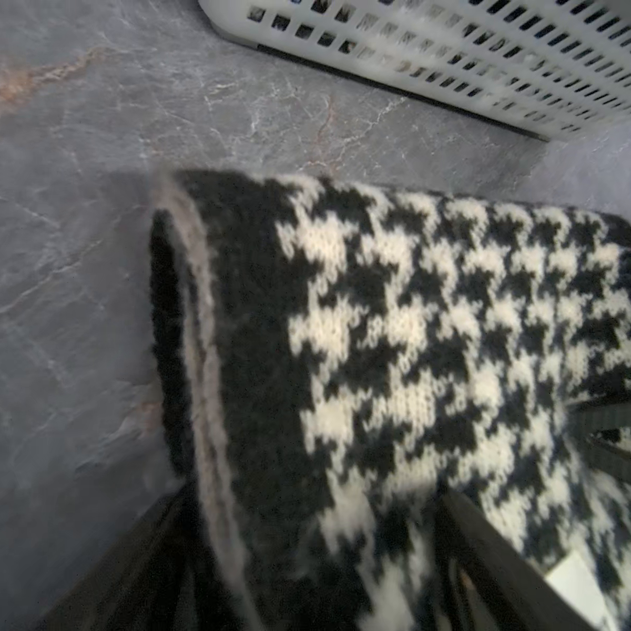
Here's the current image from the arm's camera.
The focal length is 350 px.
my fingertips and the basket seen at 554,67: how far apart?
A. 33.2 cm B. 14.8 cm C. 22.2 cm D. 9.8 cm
C

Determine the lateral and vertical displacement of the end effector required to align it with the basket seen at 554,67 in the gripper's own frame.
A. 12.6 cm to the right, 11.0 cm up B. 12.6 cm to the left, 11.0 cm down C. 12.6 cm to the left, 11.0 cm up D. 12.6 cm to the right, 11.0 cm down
A

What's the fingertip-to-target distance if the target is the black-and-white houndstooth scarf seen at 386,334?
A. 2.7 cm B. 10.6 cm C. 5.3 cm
C

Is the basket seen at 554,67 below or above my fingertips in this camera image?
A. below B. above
B

